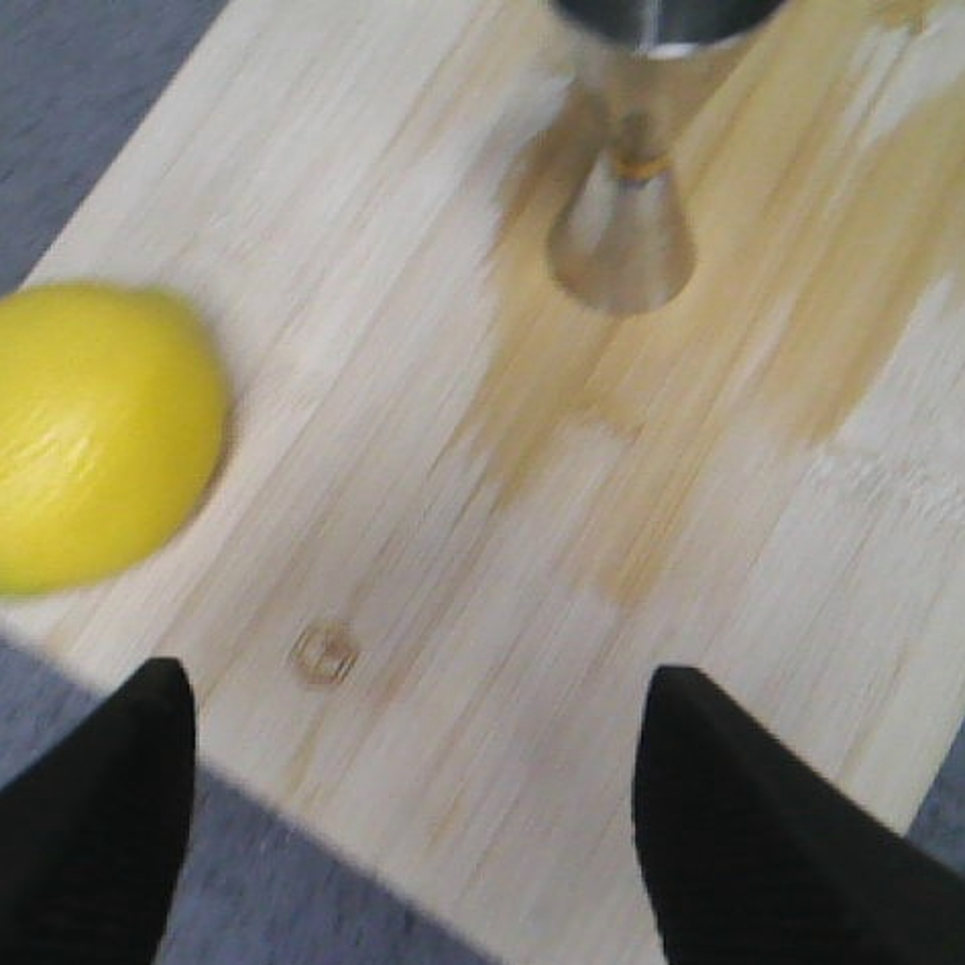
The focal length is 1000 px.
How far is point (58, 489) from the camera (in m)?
0.22
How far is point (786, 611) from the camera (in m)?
0.25
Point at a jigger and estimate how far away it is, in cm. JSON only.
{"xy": [654, 60], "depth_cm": 17.0}
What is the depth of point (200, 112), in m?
0.31
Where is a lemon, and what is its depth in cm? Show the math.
Position in the image: (70, 422)
Edge pixels: (52, 286), (89, 581)
Span in pixels = √((89 - 52)² + (581 - 286)²) = 297 px
Physical span ≈ 6.8 cm
Depth = focal length × physical span / span in pixels = 1000 × 6.8 / 297 = 22.9 cm
